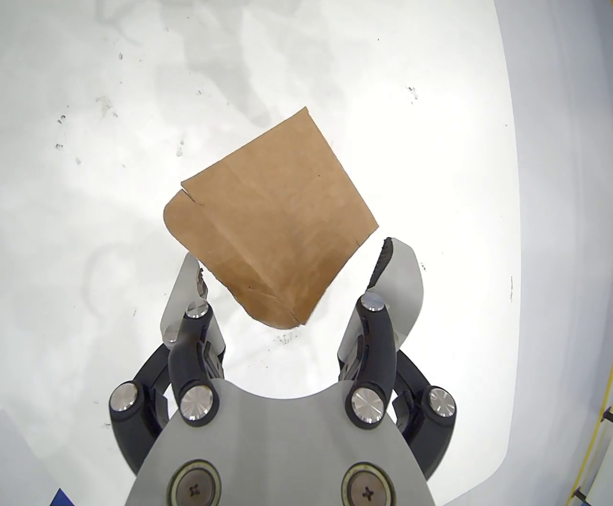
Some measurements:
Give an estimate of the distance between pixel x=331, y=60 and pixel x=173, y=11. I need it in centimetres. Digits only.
13.1
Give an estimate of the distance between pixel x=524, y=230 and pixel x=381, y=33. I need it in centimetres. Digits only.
28.5
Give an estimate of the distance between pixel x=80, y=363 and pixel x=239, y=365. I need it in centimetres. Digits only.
13.8
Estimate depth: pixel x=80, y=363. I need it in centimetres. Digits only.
19.9
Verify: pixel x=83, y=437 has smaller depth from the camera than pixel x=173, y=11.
No
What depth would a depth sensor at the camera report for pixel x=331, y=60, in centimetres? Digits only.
19.3
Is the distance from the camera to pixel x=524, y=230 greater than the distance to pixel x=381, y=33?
Yes
